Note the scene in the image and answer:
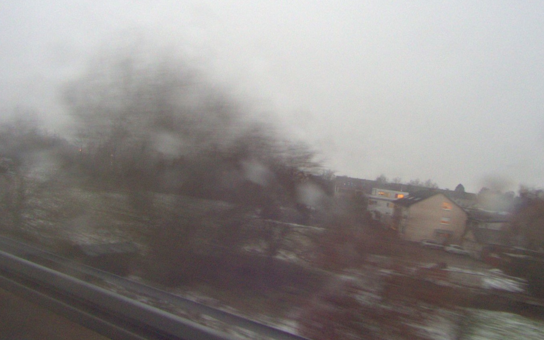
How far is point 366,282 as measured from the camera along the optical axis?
12.0m

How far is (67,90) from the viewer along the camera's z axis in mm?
9043

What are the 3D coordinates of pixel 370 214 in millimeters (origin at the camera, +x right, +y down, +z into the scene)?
(2804, 1236, 11286)

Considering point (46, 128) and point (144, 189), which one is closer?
point (144, 189)

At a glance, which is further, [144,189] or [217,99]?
[217,99]

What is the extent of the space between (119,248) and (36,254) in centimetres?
664

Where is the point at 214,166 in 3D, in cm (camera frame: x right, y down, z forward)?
(-163, -8, 1107)

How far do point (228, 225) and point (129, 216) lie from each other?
287cm

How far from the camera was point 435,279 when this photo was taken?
37.4 ft

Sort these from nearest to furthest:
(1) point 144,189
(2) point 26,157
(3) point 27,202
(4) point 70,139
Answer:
(1) point 144,189 → (4) point 70,139 → (3) point 27,202 → (2) point 26,157

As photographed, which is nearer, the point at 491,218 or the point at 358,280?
the point at 358,280

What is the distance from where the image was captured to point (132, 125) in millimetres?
10357

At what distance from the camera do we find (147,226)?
34.9ft

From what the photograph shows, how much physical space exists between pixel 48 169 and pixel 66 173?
16.1m

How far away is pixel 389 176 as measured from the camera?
513 inches

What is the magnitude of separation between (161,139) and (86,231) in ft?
11.7

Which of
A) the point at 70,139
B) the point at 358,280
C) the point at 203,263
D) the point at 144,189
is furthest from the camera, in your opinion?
the point at 358,280

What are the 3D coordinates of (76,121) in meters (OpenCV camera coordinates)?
(-4.71, -1.12, 9.50)

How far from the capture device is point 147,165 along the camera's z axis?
33.0ft

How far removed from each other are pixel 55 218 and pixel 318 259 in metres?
7.44

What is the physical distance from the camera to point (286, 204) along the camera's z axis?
34.7 feet

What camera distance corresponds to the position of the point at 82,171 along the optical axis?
10229 mm

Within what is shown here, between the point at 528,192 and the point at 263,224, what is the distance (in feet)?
276
